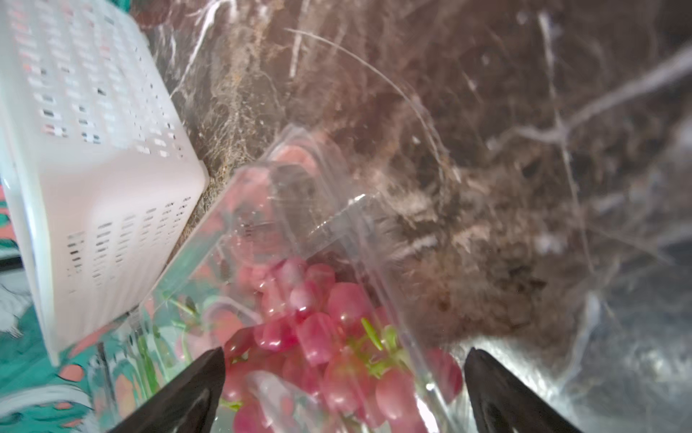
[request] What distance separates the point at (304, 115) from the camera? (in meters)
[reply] Approximately 0.145 meters.
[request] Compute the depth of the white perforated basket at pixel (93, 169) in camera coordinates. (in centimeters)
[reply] The white perforated basket at pixel (93, 169) sits about 13.4 centimeters away.
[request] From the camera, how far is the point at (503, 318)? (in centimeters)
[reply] The camera is 10.0 centimeters from the point at (503, 318).
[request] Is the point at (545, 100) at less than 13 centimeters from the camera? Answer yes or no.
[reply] Yes
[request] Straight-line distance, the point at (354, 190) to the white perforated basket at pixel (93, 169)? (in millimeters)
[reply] Around 145 millimeters.
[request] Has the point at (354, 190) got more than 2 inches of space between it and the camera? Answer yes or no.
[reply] Yes
